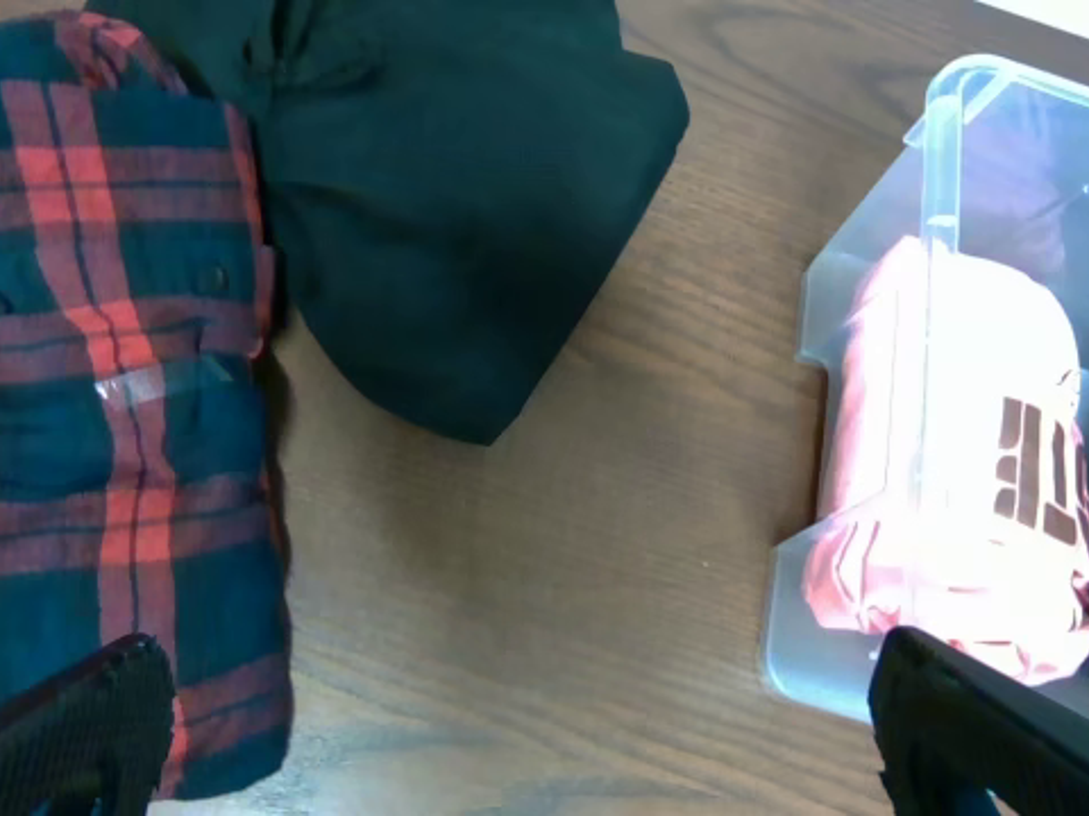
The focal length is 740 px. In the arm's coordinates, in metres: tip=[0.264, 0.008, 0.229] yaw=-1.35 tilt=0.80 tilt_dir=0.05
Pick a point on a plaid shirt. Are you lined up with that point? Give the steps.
Plaid shirt: at (26, 264)
Going straight down, the gripper lands at: (407, 665)
Offset right in the picture ≈ -0.150 m
Offset up in the picture ≈ 0.137 m
Picture right, in the arm's axes = (cos(yaw), sin(yaw)) = (cos(-1.35), sin(-1.35)) = (0.219, -0.976)
Picture up, in the arm's axes = (-sin(yaw), cos(yaw)) = (0.976, 0.219)
Move = offset right × picture right + offset up × picture up = -0.150 × (0.219, -0.976) + 0.137 × (0.976, 0.219) = (0.101, 0.176) m
Goal = tip + move = (0.264, 0.008) + (0.101, 0.176) = (0.365, 0.184) m
Length of the move = √(0.101² + 0.176²) = 0.203 m
Lined up (within 0.02 m)? 0.203 ≥ 0.02, so no
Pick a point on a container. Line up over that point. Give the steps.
Container: at (1049, 180)
Going straight down, the gripper lands at: (407, 665)
Offset right in the picture ≈ 0.266 m
Offset up in the picture ≈ 0.205 m
Picture right, in the arm's axes = (cos(yaw), sin(yaw)) = (cos(-1.35), sin(-1.35)) = (0.219, -0.976)
Picture up, in the arm's axes = (-sin(yaw), cos(yaw)) = (0.976, 0.219)
Move = offset right × picture right + offset up × picture up = 0.266 × (0.219, -0.976) + 0.205 × (0.976, 0.219) = (0.258, -0.215) m
Goal = tip + move = (0.264, 0.008) + (0.258, -0.215) = (0.522, -0.207) m
Length of the move = √(0.258² + (-0.215)²) = 0.336 m
Lined up before the move (within 0.02 m)? 0.336 ≥ 0.02, so no
